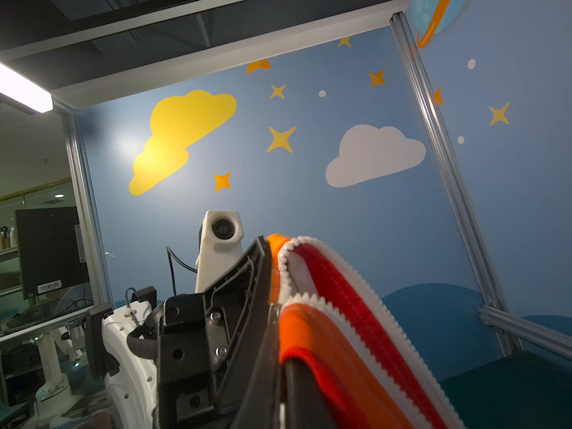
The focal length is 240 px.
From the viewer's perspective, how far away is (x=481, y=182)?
25.85 inches

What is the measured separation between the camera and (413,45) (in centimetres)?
73.2

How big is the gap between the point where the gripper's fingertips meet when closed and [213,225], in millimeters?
142

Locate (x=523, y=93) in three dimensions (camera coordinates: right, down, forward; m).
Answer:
(0.490, -0.234, 0.496)

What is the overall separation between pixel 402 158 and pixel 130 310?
0.763m

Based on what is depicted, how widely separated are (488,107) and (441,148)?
0.531 ft

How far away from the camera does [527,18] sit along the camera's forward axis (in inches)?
17.68

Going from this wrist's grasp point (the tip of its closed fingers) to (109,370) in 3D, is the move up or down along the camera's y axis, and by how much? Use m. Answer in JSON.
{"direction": "down", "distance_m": 0.181}

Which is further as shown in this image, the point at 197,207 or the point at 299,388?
the point at 197,207

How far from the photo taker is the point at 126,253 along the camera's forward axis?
686 mm

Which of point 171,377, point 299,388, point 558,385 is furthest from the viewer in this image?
point 558,385

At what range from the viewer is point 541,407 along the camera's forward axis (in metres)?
0.521

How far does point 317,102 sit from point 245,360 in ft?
2.432

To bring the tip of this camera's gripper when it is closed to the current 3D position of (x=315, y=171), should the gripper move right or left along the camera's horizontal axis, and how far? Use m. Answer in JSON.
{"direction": "right", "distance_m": 0.092}

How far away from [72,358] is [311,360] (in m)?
1.333

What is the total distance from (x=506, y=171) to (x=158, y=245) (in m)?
0.915

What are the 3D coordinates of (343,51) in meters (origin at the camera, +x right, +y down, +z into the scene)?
(0.183, -0.495, 0.752)

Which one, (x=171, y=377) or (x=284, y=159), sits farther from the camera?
(x=284, y=159)

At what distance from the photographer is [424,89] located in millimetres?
733

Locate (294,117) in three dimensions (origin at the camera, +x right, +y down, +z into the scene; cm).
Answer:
(2.4, -28.4, 73.2)

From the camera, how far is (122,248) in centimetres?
68.6

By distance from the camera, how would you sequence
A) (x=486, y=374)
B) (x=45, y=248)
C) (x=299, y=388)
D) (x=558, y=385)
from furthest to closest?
(x=45, y=248) → (x=486, y=374) → (x=558, y=385) → (x=299, y=388)

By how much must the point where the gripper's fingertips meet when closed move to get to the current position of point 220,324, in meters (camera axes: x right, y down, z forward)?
(-0.040, 0.025, 0.067)

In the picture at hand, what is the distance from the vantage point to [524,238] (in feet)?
1.946

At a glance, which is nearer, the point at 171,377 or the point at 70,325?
the point at 171,377

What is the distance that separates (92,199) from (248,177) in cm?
46.0

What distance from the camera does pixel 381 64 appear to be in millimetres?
755
